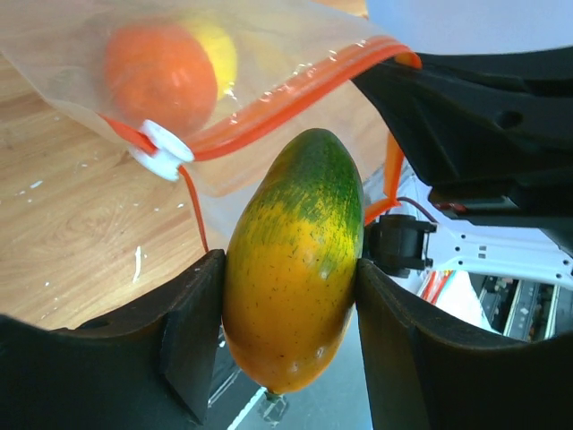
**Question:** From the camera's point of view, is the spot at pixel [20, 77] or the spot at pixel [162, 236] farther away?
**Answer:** spot at pixel [162, 236]

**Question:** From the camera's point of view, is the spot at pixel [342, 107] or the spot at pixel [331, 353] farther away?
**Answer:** spot at pixel [342, 107]

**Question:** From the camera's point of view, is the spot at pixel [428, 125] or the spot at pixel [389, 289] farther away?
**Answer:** spot at pixel [428, 125]

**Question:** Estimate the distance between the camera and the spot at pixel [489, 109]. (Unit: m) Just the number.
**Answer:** 0.140

